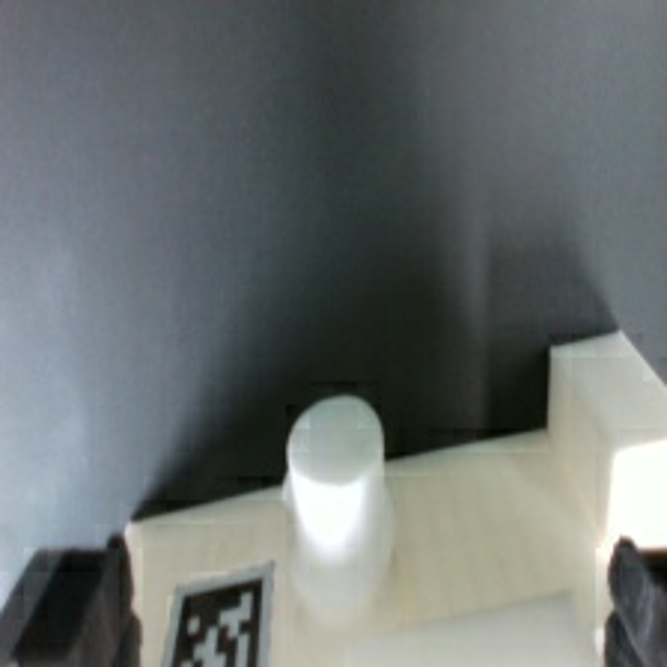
(1) How far does the camera sit from the point at x=230, y=570?
Solution: 0.119 metres.
(2) Between the point at x=486, y=90 and the point at x=579, y=278, how far is it?
Solution: 0.040 metres.
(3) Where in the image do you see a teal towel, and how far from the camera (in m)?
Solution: I can't spot any teal towel.
(4) What's the depth of the rounded white peg in this frame?
Solution: 0.091 metres.
